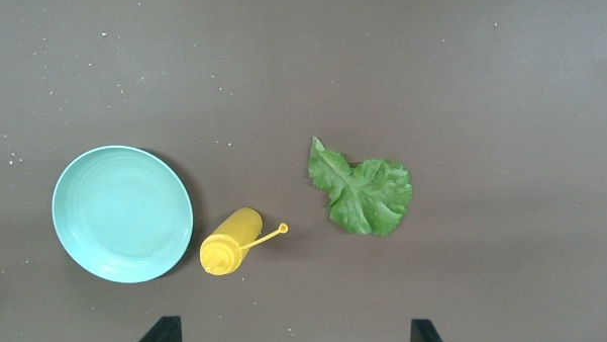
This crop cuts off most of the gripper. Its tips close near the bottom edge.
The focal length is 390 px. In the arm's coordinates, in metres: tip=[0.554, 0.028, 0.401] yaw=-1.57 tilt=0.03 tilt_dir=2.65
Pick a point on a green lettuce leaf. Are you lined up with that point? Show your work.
Green lettuce leaf: pixel (371, 193)
Spot straight below the gripper: (319, 188)
Offset right in the image ≈ 0.074 m
Offset up in the image ≈ -0.007 m
Image right, in the arm's axes = (cos(yaw), sin(yaw)) = (cos(-1.57), sin(-1.57)) = (0.001, -1.000)
Image up, in the arm's axes = (-sin(yaw), cos(yaw)) = (1.000, 0.001)
Move = offset right × image right + offset up × image up = 0.074 × (0.001, -1.000) + (-0.007) × (1.000, 0.001) = (-0.007, -0.074) m
Goal = tip + move = (0.554, 0.028) + (-0.007, -0.074) = (0.547, -0.046) m
Length of the move = √((-0.007)² + (-0.074)²) = 0.074 m
Lined up (within 0.02 m)? 0.074 ≥ 0.02, so no
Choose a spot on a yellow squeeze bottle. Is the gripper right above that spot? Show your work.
Yellow squeeze bottle: pixel (225, 247)
Spot straight below the gripper: (319, 188)
Offset right in the image ≈ -0.099 m
Offset up in the image ≈ -0.041 m
Image right, in the arm's axes = (cos(yaw), sin(yaw)) = (cos(-1.57), sin(-1.57)) = (0.001, -1.000)
Image up, in the arm's axes = (-sin(yaw), cos(yaw)) = (1.000, 0.001)
Move = offset right × image right + offset up × image up = -0.099 × (0.001, -1.000) + (-0.041) × (1.000, 0.001) = (-0.041, 0.099) m
Goal = tip + move = (0.554, 0.028) + (-0.041, 0.099) = (0.513, 0.127) m
Length of the move = √((-0.041)² + 0.099²) = 0.107 m
Lined up (within 0.02 m)? 0.107 ≥ 0.02, so no
